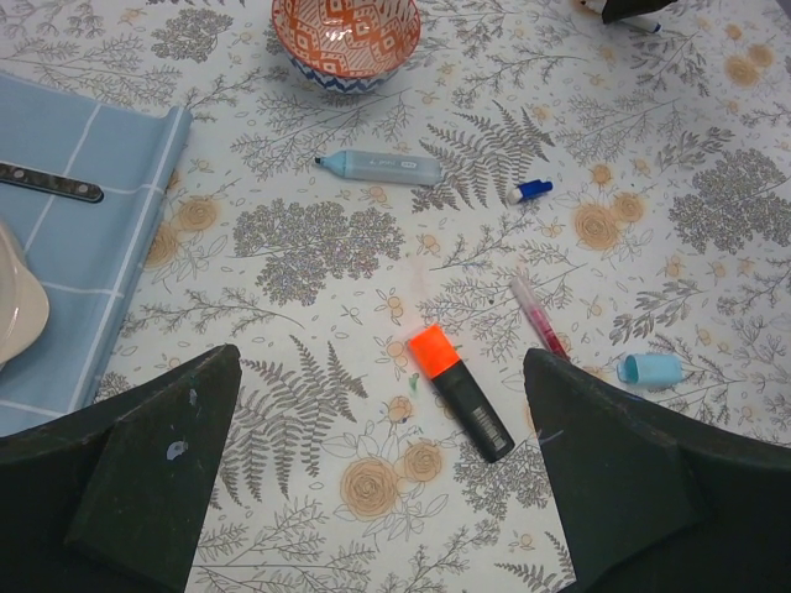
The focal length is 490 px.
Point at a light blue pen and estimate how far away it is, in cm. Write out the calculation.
Position in the image: (347, 163)
Endpoints: (315, 160), (442, 173)
Span in the image = √((442 - 315)² + (173 - 160)²) = 128 px
Physical span ≈ 10.4 cm
Depth = focal length · physical span / span in the image = 490 · 10.4 / 128 = 39.8 cm
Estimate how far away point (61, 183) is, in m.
0.35
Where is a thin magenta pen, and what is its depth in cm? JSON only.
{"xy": [528, 302], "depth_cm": 38.1}
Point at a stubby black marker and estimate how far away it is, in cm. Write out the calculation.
Position in the image: (435, 355)
Endpoints: (421, 333), (504, 454)
Span in the image = √((504 - 421)² + (454 - 333)²) = 147 px
Physical span ≈ 10.3 cm
Depth = focal length · physical span / span in the image = 490 · 10.3 / 147 = 34.3 cm
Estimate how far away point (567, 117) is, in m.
0.46
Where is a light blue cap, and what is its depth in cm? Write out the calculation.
Position in the image: (638, 370)
Endpoints: (650, 353), (650, 387)
Span in the image = 387 - 353 = 34 px
Physical span ≈ 2.6 cm
Depth = focal length · physical span / span in the image = 490 · 2.6 / 34 = 37.5 cm
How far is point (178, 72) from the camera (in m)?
0.40
